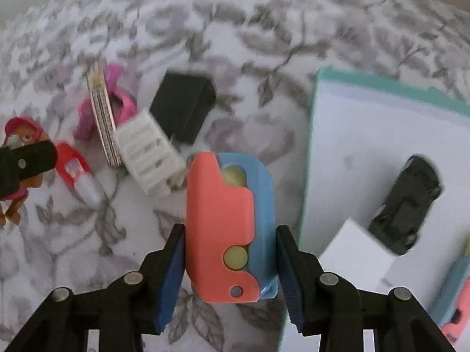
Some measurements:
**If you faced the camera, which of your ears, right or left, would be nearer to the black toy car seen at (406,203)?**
left

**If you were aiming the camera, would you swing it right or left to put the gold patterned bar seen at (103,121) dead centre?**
left

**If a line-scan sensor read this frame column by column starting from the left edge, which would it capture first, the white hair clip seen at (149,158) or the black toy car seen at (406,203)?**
the white hair clip

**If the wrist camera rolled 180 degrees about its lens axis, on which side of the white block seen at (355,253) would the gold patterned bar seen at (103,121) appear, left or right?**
right

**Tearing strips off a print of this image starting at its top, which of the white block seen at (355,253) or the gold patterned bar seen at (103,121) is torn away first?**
the gold patterned bar

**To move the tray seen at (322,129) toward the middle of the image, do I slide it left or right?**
left

